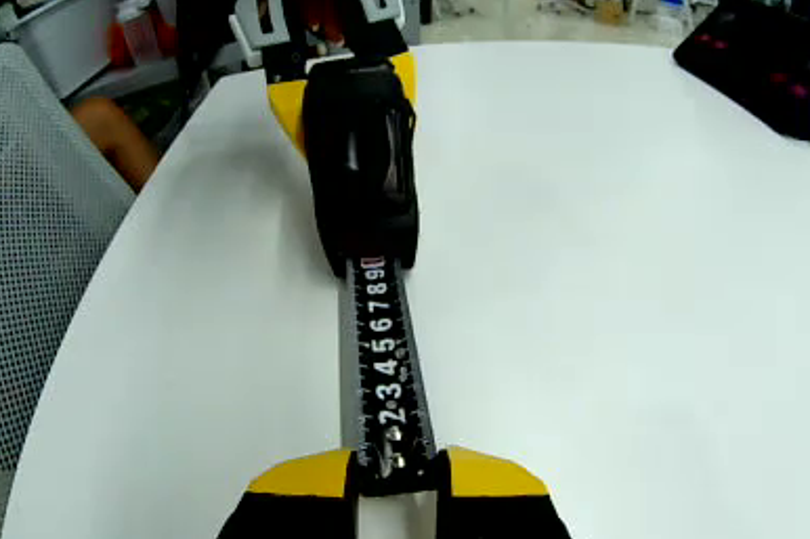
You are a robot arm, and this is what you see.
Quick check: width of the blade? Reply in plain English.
About 2.4 cm, judging by the image.
